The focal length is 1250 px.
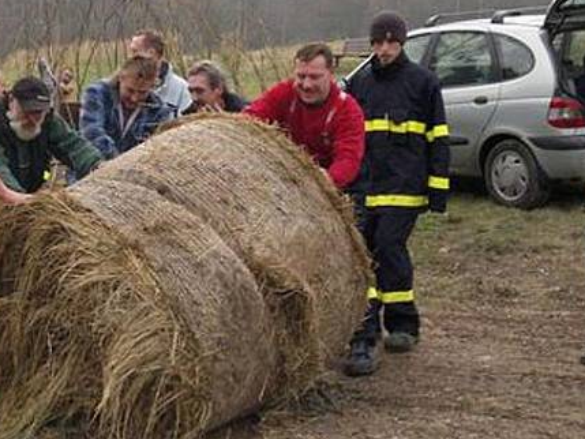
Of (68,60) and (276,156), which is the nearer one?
(276,156)

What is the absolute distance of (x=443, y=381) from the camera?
21.1ft

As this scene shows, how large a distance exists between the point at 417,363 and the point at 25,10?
7.14 metres

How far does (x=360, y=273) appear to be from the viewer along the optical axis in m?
6.25

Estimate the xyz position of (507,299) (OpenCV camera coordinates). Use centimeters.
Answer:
(143, 53, 849)

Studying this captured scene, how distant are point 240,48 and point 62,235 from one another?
8472mm

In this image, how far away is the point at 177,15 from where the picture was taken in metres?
13.1

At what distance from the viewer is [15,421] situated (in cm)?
555

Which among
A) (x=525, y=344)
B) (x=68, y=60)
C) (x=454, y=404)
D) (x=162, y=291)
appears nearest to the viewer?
(x=162, y=291)

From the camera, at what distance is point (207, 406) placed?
5.12 m

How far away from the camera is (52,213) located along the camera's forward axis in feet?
18.0

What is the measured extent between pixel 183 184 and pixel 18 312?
98 centimetres

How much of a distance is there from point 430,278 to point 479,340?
1869 millimetres

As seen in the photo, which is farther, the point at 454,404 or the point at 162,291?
the point at 454,404

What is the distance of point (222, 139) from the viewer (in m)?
6.11

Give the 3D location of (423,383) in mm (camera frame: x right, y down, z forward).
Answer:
(658, 829, 6382)

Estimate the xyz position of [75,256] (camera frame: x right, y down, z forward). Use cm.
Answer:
(-93, 16, 537)

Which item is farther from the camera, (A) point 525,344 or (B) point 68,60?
(B) point 68,60

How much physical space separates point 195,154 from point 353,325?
1.17 m

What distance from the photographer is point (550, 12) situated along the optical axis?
36.1 ft

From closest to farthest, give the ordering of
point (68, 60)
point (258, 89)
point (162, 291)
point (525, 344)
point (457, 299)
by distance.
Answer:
1. point (162, 291)
2. point (525, 344)
3. point (457, 299)
4. point (68, 60)
5. point (258, 89)

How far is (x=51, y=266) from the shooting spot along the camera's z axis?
5588 millimetres

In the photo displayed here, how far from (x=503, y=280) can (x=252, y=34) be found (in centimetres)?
652
